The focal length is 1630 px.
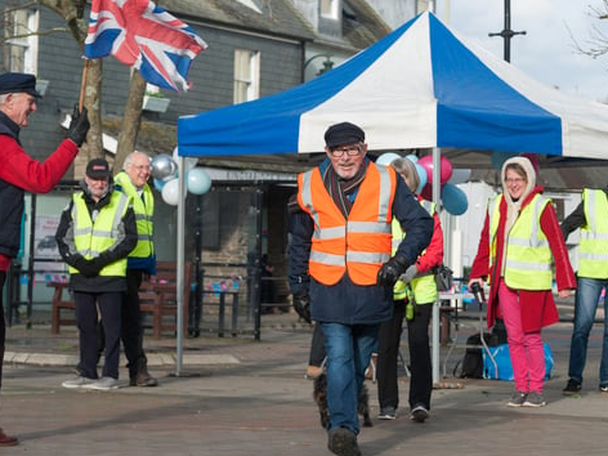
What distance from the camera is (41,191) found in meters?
8.97

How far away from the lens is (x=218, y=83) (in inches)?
1418

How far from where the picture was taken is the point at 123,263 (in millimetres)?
13117

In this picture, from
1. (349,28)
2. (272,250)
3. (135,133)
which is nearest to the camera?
(135,133)

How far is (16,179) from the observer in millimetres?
9116

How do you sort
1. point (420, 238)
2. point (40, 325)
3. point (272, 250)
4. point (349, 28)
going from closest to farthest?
point (420, 238) < point (40, 325) < point (272, 250) < point (349, 28)

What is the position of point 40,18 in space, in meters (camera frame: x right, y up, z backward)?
(-5.02, 3.99, -31.02)

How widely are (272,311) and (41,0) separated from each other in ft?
32.0

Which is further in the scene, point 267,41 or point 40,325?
point 267,41

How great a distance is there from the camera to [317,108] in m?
13.4

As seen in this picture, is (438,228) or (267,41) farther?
(267,41)

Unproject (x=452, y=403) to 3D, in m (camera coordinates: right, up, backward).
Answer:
(1.15, -1.36, -12.58)

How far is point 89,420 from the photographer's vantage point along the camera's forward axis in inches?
431

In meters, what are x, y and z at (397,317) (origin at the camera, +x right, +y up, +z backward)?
(0.64, -0.61, -11.15)

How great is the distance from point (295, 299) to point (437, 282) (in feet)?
9.52

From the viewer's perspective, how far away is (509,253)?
12260 mm

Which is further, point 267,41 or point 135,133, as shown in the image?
point 267,41

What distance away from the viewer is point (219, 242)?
22600 millimetres

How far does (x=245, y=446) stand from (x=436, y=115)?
4157 millimetres

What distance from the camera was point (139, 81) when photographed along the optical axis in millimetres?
18112

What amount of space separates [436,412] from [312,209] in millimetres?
3112

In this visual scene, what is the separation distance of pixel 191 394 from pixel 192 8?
2254cm

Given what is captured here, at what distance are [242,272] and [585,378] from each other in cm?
721
